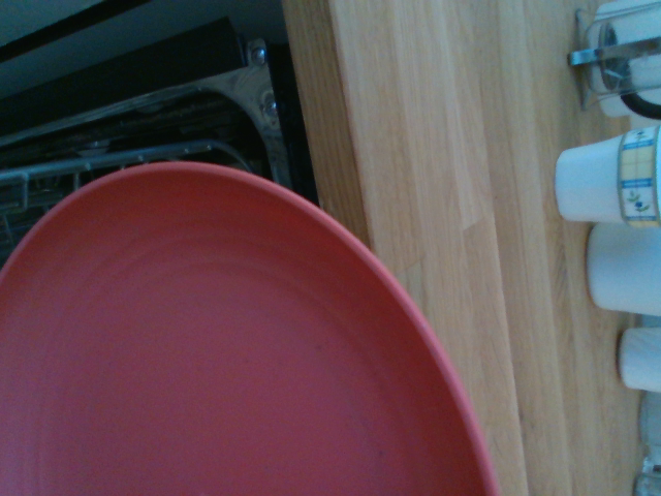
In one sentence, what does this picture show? A round red plate or shallow dish is held in front of an open appliance with a metal rack, which looks like a dishwasher, beside a wooden worktop with white cups or containers on it.
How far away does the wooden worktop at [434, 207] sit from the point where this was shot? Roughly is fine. 34cm
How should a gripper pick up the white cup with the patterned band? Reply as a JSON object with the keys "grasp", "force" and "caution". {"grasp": "close around opposite sides of the body", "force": "gentle but firm", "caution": "keep it upright in case it holds something, and avoid knocking the items beside it"}
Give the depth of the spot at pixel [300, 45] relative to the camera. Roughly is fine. 27cm
